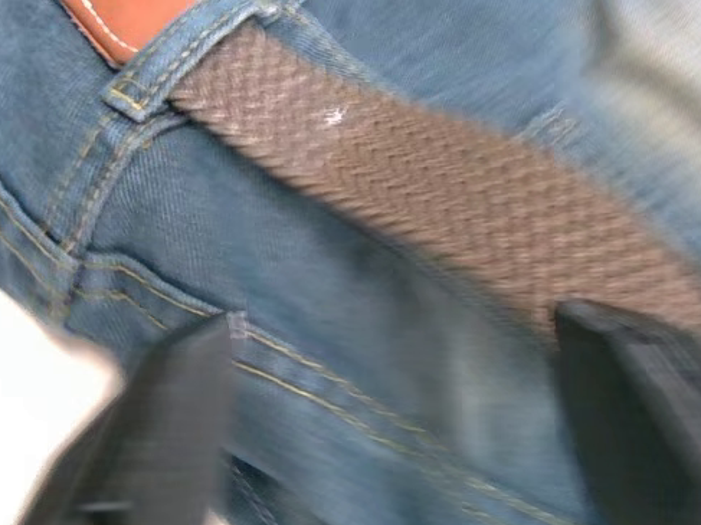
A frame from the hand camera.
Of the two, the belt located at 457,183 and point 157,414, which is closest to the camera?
point 157,414
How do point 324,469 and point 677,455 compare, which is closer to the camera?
point 677,455
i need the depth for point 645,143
122 mm
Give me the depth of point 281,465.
134 mm
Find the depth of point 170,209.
131 mm
